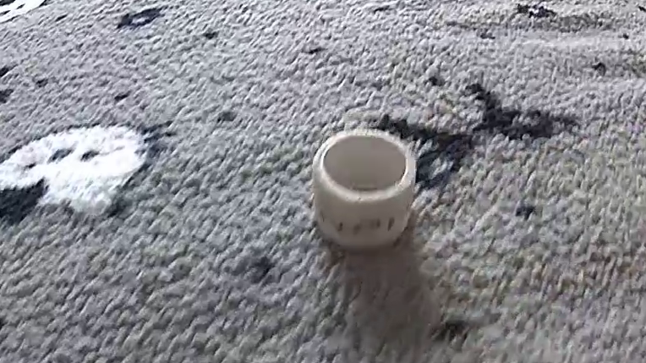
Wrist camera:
I'd like to know the width of the white cap. (in mm)
32mm
Please tell me the depth of the white cap as seen from the camera.
(A) 341mm
(B) 178mm
B
depth from camera for the grey fleece bedspread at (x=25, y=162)
(A) 219mm
(B) 113mm
A
